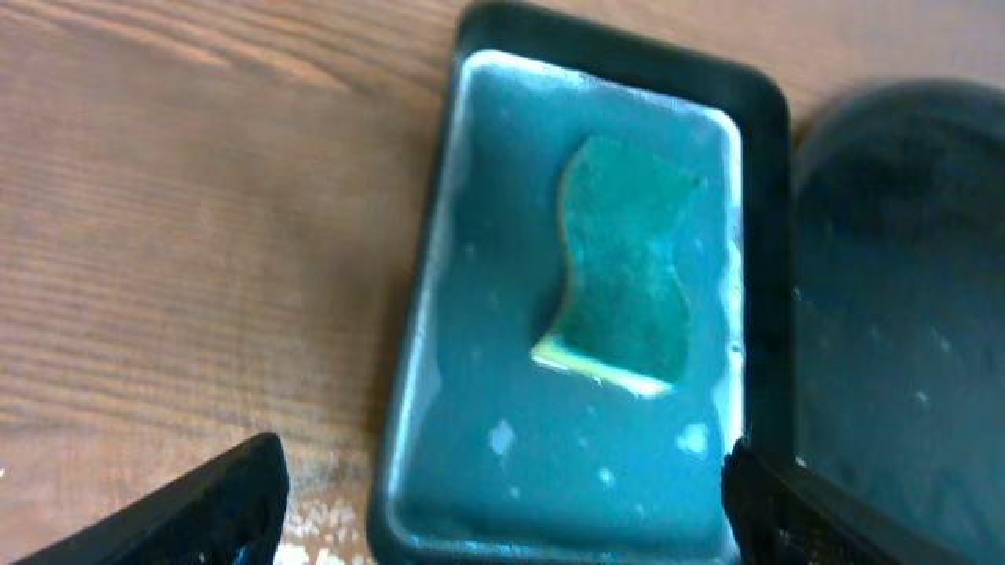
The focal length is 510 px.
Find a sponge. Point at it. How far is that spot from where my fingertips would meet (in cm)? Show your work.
Where the fingertips would meet: pixel (501, 463), depth ≈ 9.5 cm
Sponge: pixel (616, 338), depth ≈ 23.7 cm
Forward = object depth − fingertip depth = 23.7 − 9.5 = 14.2 cm
Right of the fingertips ≈ 5.2 cm
Down from the fingertips ≈ -0.8 cm
Total distance = √(forward² + right² + down²) = √(14.2² + 5.2² + (-0.8)²) = 15.1 cm
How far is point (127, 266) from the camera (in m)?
0.228
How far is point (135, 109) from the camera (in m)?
0.245
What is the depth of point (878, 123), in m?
0.339
